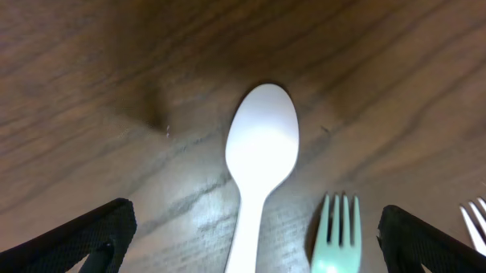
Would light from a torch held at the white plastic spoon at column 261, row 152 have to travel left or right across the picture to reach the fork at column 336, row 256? right
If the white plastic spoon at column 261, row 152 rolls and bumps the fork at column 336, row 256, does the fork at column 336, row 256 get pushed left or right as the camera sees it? right
